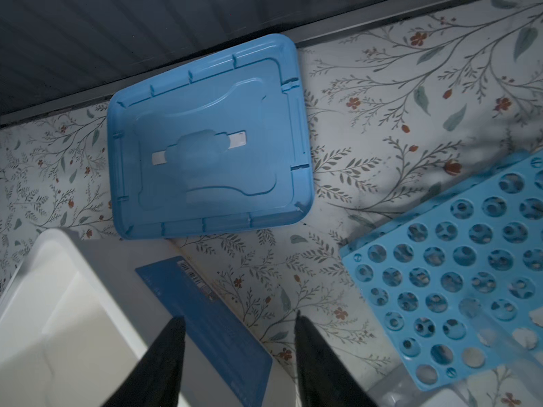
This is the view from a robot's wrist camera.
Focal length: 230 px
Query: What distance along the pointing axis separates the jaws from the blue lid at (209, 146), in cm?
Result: Approximately 28.4 centimetres
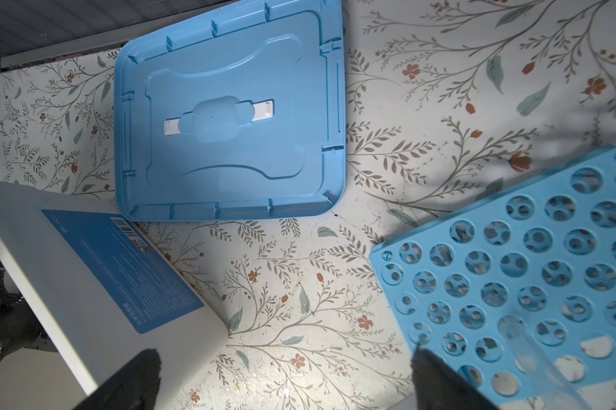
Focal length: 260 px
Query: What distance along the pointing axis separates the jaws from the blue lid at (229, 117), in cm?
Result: Approximately 28.5 centimetres
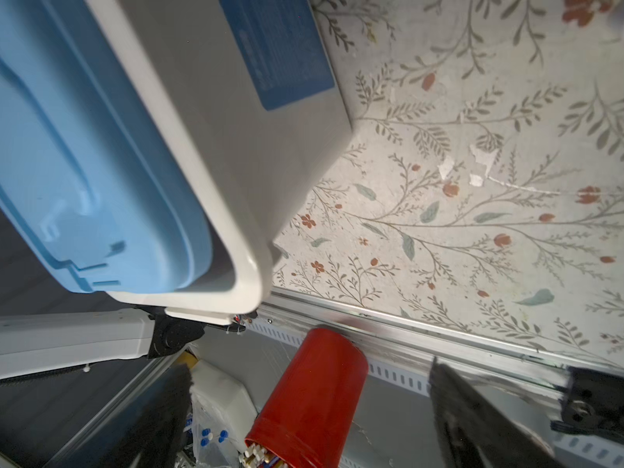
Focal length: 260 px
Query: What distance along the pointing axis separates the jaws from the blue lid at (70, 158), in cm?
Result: Approximately 3.5 centimetres
